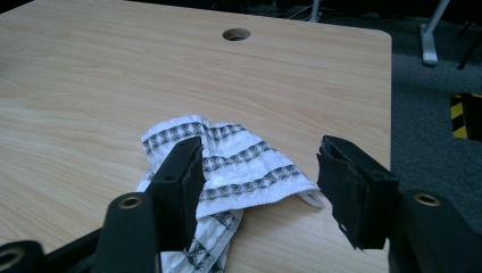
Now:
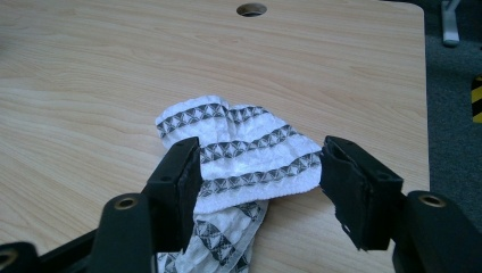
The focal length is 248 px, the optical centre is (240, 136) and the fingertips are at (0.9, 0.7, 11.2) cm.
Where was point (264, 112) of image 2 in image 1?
[242, 129]
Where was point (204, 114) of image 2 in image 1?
[185, 132]
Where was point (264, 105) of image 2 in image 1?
[243, 123]
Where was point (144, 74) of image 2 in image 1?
[134, 94]
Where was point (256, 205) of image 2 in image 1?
[231, 214]
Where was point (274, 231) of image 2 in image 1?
[247, 239]
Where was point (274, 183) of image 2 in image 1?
[247, 194]
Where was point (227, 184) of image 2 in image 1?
[205, 196]
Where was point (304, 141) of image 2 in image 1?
[276, 156]
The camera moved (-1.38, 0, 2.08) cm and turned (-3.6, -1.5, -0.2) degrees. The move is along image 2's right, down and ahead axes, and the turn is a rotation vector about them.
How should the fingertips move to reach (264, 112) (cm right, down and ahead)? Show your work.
Match in image 1: (242, 129)
Lens distortion: small
With the camera's turn undone = (242, 129) rotated by (3.6, 1.5, 0.2) degrees = (249, 113)
Disparity in x = 249 − 264 = -15 px
Pixels from centre = 249 − 240 = 9 px
Depth = (focal length × move right − pixels from centre × move ahead) ÷ disparity = (248 × (-1.38) − 9 × 2.08) ÷ (-15) = (-342.24 − 18.72) ÷ (-15) = -360.96 ÷ (-15) = 24.1 cm
Right of the camera = (x − centre x) × depth ÷ focal length = (264 − 240) × 24.1 ÷ 248 = 2.3 cm
Down from the camera = (y − centre y) × depth ÷ focal length = (112 − 136) × 24.1 ÷ 248 = -2.3 cm
From the fingertips = (right, down, depth) − fingertips = (2.3, -2.3, 24.1) − (0.9, 0.7, 11.2) = (1.4, -3.0, 12.9) cm
Between the fingers? no
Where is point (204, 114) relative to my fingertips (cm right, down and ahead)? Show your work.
Match in image 1: (185, 132)
Lens distortion: small
With the camera's turn undone = (185, 132) rotated by (3.6, 1.5, 0.2) degrees = (192, 116)
Disparity in x = 192 − 204 = -12 px
Pixels from centre = 192 − 240 = -48 px
Depth = (focal length × move right − pixels from centre × move ahead) ÷ disparity = (248 × (-1.38) − (-48) × 2.08) ÷ (-12) = (-342.24 − (-99.84)) ÷ (-12) = -242.4 ÷ (-12) = 20.2 cm
Right of the camera = (x − centre x) × depth ÷ focal length = (204 − 240) × 20.2 ÷ 248 = -2.9 cm
Down from the camera = (y − centre y) × depth ÷ focal length = (114 − 136) × 20.2 ÷ 248 = -1.8 cm
From the fingertips = (right, down, depth) − fingertips = (-2.9, -1.8, 20.2) − (0.9, 0.7, 11.2) = (-3.8, -2.5, 9.0) cm
Between the fingers? no
